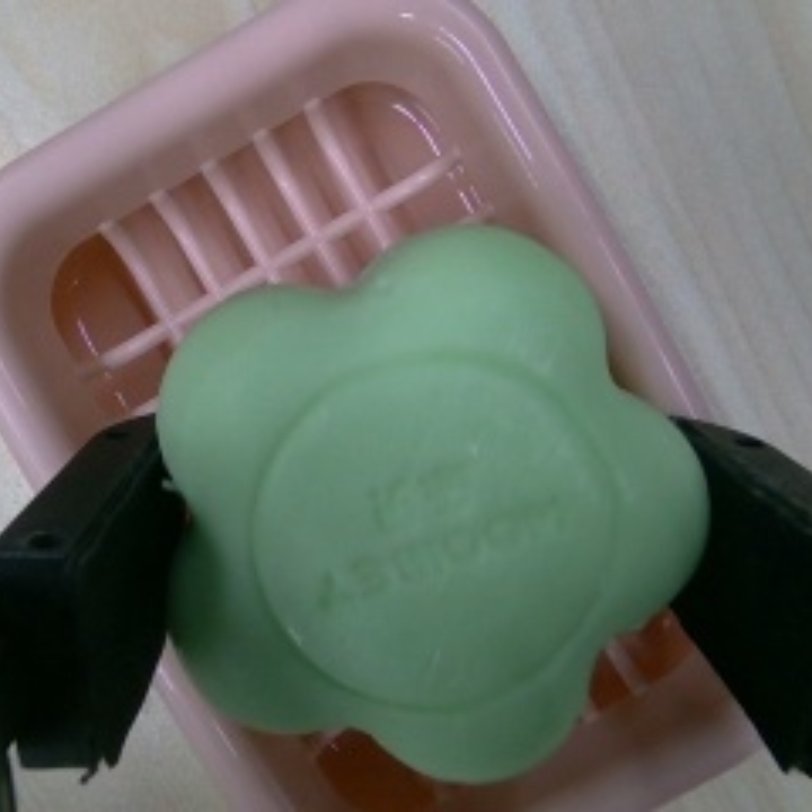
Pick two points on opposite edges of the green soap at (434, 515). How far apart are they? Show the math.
True size ~ 5.4 cm
Opposite edges: (172, 603), (679, 434)
Size in pixels = sqrt((679 - 172)**2 + (603 - 434)**2) = 534 px
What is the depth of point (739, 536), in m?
0.079
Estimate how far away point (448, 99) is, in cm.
9.9
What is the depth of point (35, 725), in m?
0.068
